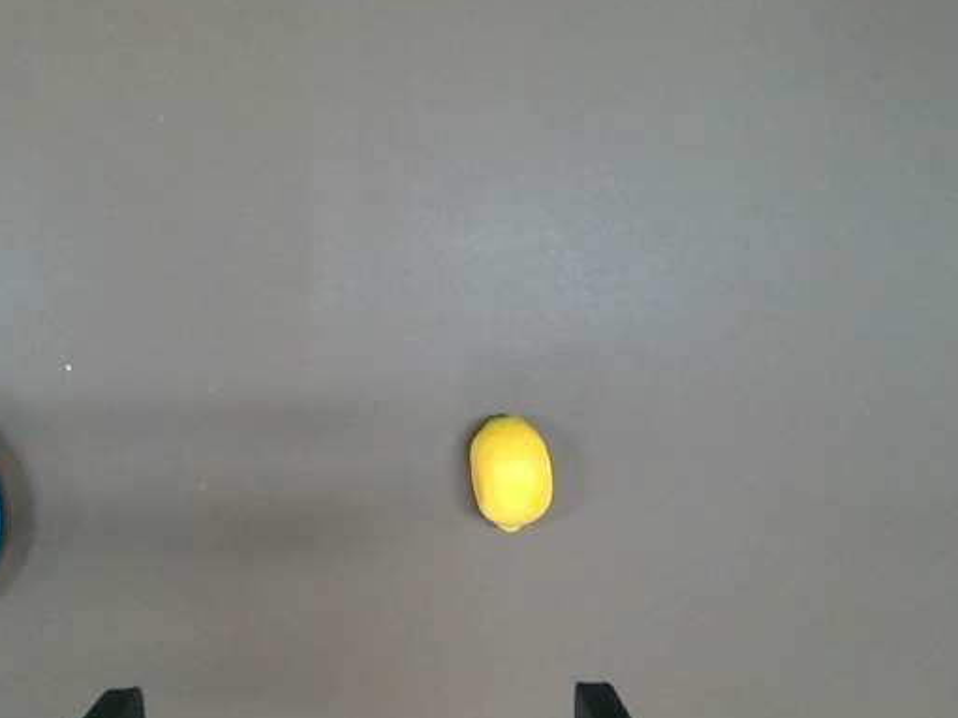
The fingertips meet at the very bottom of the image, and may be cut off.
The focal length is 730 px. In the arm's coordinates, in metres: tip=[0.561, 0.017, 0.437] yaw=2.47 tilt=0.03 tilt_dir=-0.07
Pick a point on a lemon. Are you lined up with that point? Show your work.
Lemon: pixel (509, 459)
Where the gripper would land: (403, 435)
Offset right in the picture ~ 0.080 m
Offset up in the picture ~ -0.011 m
Picture right, in the arm's axes = (cos(yaw), sin(yaw)) = (cos(2.47), sin(2.47)) = (-0.783, 0.622)
Picture up, in the arm's axes = (-sin(yaw), cos(yaw)) = (-0.622, -0.783)
Move = offset right * picture right + offset up * picture up = 0.080 * (-0.783, 0.622) + (-0.011) * (-0.622, -0.783) = (-0.056, 0.058) m
New position = tip + move = (0.561, 0.017) + (-0.056, 0.058) = (0.505, 0.075) m
Length of the move = sqrt((-0.056)**2 + 0.058**2) = 0.081 m
Lined up (within 0.02 m)? 0.081 >= 0.02, so no
